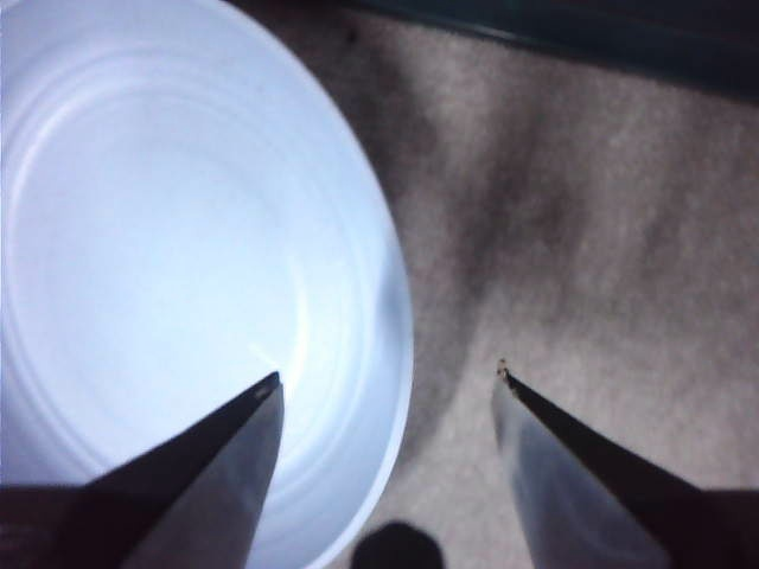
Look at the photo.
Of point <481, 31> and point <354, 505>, point <481, 31> is lower.
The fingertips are 0.040 meters off the tabletop.
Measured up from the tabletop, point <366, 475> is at 0.018 meters.
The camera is 0.150 meters above the tabletop.
